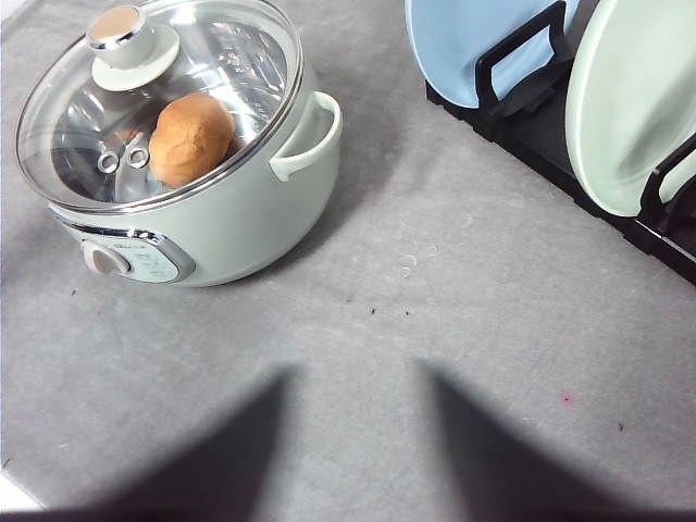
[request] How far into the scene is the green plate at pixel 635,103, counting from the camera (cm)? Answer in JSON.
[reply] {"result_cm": 37.0}
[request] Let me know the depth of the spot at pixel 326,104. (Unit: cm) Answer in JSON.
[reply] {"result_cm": 38.0}
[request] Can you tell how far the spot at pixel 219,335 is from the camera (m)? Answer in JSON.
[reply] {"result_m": 0.432}
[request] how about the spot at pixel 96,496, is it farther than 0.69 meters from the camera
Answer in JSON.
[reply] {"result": false}
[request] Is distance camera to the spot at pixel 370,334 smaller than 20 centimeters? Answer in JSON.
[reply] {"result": false}
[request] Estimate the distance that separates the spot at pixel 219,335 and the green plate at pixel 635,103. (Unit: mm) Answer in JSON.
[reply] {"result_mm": 382}
